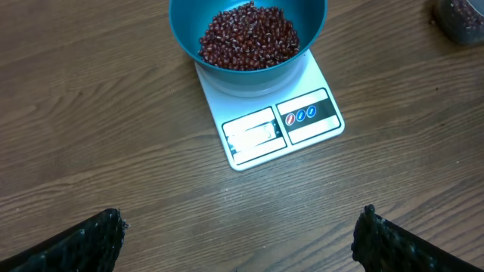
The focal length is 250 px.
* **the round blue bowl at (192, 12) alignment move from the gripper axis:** Left: 6.1 centimetres; up: 7.7 centimetres.
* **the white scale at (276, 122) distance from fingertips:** 22.4 centimetres.
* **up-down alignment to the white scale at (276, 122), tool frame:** Down: 4.7 centimetres.
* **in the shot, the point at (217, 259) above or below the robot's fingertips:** Below.
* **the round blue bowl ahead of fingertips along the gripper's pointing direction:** 26.1 centimetres.
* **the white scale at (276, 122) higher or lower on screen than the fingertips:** Higher.
